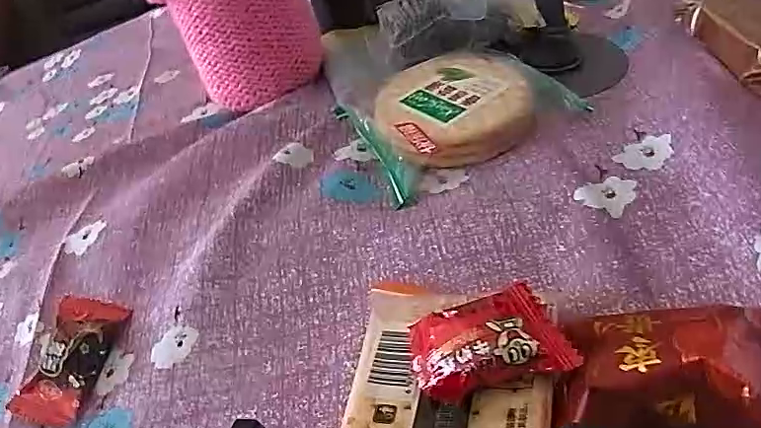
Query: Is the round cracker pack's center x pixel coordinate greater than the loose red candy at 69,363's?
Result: yes
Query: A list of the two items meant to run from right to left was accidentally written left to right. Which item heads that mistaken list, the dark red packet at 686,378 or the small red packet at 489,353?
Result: the small red packet
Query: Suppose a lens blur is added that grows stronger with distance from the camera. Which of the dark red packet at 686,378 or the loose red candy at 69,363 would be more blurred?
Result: the loose red candy
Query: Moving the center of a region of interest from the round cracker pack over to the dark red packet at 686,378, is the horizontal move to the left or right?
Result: right
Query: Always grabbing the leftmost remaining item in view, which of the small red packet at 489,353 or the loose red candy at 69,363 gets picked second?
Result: the small red packet
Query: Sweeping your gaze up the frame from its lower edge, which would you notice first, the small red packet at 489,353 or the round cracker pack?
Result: the small red packet
